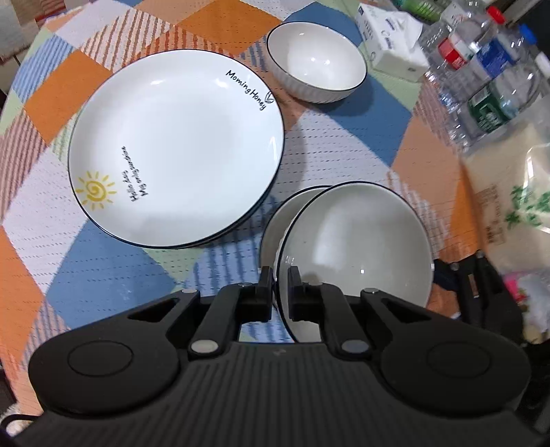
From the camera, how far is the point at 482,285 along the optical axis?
0.486 feet

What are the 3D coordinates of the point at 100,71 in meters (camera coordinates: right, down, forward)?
(-0.244, -0.194, 0.248)

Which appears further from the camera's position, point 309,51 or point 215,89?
point 309,51

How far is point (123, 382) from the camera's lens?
0.135 ft

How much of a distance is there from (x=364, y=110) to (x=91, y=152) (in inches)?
12.95

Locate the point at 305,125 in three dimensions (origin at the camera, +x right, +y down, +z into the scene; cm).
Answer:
(3.2, -10.3, 28.8)

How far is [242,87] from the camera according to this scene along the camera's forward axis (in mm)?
237

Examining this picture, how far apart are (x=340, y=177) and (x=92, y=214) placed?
9.92 inches

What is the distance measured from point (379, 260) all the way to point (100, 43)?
47.3 cm

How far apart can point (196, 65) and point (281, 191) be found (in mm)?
164

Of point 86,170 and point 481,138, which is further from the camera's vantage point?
point 481,138

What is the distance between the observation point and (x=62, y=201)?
0.683 feet

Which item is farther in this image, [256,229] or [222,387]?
[256,229]

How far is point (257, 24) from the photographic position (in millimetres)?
317

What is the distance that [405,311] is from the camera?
0.08 m

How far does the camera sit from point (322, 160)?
282 millimetres

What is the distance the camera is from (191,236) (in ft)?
0.62
